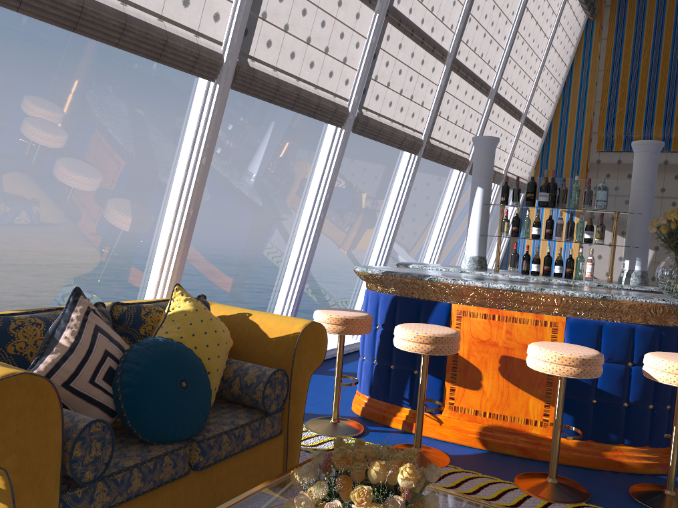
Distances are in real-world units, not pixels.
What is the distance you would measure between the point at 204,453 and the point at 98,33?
205 cm

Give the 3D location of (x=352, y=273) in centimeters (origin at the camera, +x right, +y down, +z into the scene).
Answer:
(63, 92, 2795)

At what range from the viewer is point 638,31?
9.08 metres

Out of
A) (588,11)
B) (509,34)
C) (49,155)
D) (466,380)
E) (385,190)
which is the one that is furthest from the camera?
(385,190)

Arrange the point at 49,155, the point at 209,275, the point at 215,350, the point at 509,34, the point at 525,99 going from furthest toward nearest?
the point at 209,275 > the point at 49,155 > the point at 525,99 > the point at 509,34 > the point at 215,350

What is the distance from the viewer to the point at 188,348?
2641mm

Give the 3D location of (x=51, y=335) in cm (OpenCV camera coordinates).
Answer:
(-108, 31, 225)

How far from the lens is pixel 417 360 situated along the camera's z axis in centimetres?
394

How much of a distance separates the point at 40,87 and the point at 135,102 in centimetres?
319

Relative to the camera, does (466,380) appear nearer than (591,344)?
No

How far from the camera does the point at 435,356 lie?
3.86 metres

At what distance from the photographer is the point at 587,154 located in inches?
377

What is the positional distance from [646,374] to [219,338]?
2.24m

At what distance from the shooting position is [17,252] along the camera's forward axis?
2093 cm

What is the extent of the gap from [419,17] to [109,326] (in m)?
4.14

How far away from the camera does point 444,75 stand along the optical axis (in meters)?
6.10

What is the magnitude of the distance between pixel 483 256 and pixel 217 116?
8.32ft

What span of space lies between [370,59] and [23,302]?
20399 millimetres

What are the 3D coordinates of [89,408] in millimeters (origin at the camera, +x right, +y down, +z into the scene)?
(-931, 578, 2227)

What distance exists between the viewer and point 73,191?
21.6m

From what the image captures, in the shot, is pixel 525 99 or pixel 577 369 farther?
pixel 525 99

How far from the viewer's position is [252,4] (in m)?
3.69

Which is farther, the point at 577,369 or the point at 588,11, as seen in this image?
the point at 588,11
